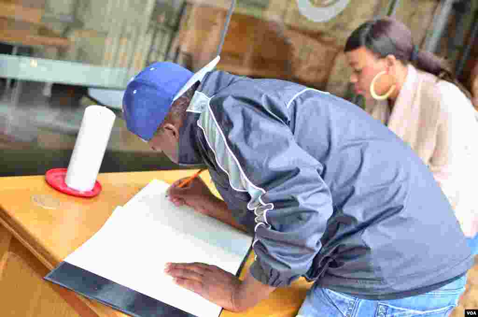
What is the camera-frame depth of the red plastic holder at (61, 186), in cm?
135.1
